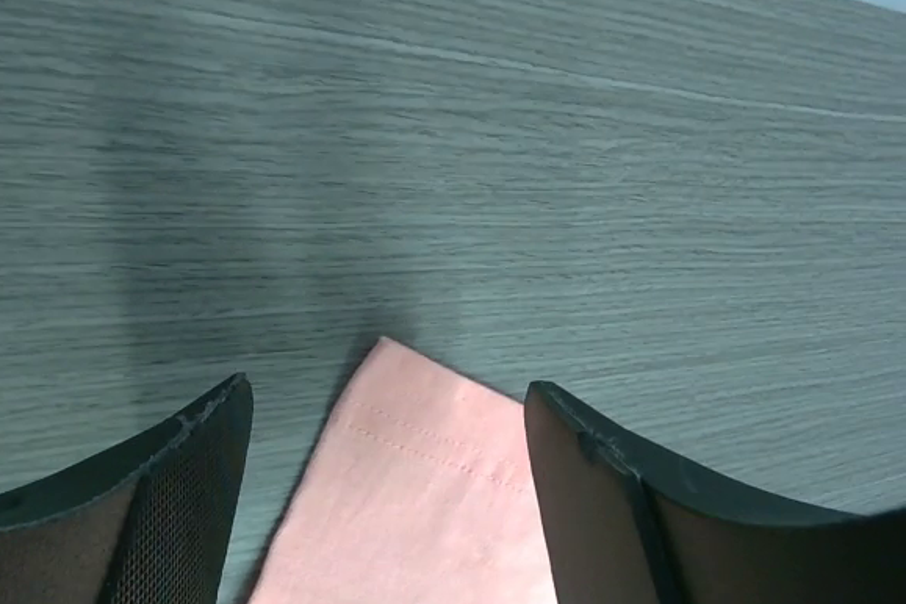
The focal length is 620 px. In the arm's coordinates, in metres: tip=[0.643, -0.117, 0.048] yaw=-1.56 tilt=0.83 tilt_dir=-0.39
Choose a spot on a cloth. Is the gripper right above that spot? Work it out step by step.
Cloth: at (407, 571)
Going straight down, the gripper lands at: (360, 363)
Offset right in the picture ≈ 0.015 m
Offset up in the picture ≈ -0.067 m
Picture right, in the arm's axes = (cos(yaw), sin(yaw)) = (cos(-1.56), sin(-1.56)) = (0.011, -1.000)
Picture up, in the arm's axes = (-sin(yaw), cos(yaw)) = (1.000, 0.011)
Move = offset right × picture right + offset up × picture up = 0.015 × (0.011, -1.000) + (-0.067) × (1.000, 0.011) = (-0.067, -0.016) m
Goal = tip + move = (0.643, -0.117) + (-0.067, -0.016) = (0.576, -0.133) m
Length of the move = √((-0.067)² + (-0.016)²) = 0.069 m
Lined up (within 0.02 m)? 0.069 ≥ 0.02, so no
